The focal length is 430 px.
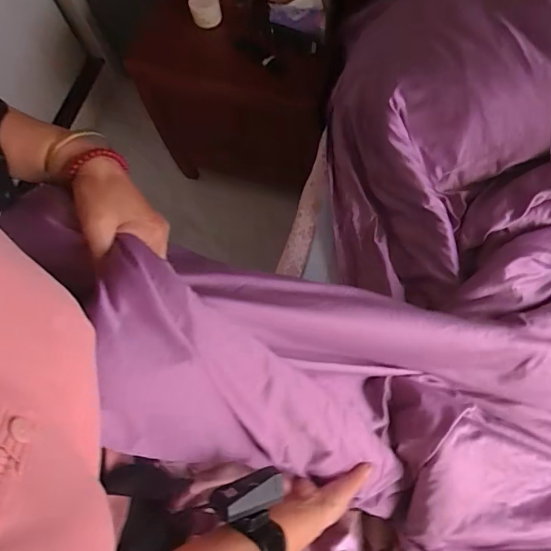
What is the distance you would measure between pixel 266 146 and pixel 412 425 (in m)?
0.935

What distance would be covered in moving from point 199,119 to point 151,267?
100.5cm

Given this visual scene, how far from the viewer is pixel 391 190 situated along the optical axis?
0.844 metres

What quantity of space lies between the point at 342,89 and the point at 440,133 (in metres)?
0.394

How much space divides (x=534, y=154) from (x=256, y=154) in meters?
0.782

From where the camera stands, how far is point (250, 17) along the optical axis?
121.7cm

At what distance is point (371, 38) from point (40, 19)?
1207mm

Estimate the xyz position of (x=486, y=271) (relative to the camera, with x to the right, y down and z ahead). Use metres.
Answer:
(0.377, -0.006, 0.727)

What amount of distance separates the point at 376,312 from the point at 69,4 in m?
1.605

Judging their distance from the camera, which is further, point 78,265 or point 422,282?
point 422,282

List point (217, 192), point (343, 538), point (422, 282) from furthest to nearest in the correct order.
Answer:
point (217, 192)
point (422, 282)
point (343, 538)

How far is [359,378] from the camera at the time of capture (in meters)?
0.602

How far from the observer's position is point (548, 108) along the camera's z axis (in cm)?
68.4

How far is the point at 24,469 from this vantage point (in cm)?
21.3

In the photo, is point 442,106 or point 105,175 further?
point 442,106

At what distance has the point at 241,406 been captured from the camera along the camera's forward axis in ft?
1.416

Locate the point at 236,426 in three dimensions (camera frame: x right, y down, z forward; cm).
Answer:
(-3.8, 15.5, 43.9)

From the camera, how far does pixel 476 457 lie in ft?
1.847

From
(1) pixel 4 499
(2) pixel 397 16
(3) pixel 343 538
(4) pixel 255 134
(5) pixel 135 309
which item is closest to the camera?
(1) pixel 4 499

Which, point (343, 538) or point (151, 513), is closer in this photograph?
point (343, 538)

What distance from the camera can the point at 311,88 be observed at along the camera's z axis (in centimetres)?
113.1

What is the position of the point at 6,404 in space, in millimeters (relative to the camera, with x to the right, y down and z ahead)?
(-127, 63, 221)

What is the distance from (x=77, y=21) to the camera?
1.592 metres
